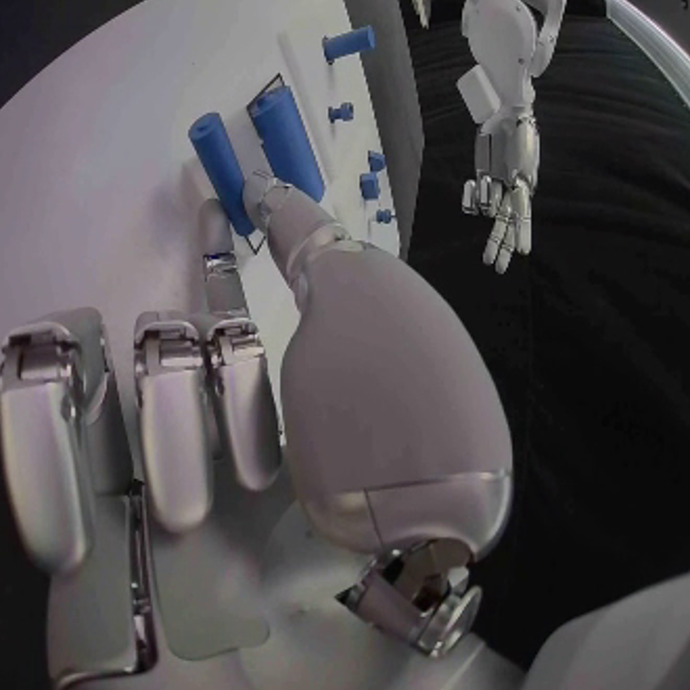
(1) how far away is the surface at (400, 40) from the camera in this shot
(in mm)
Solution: The camera is 446 millimeters from the surface at (400, 40).
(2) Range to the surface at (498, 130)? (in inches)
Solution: It's 12.0 inches away.
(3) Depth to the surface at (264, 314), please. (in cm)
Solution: It's 17.5 centimeters away.
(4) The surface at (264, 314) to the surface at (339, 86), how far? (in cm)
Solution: About 18.8 centimeters, straight-line.
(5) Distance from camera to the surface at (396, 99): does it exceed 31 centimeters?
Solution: Yes.
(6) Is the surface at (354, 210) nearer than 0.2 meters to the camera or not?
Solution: No.
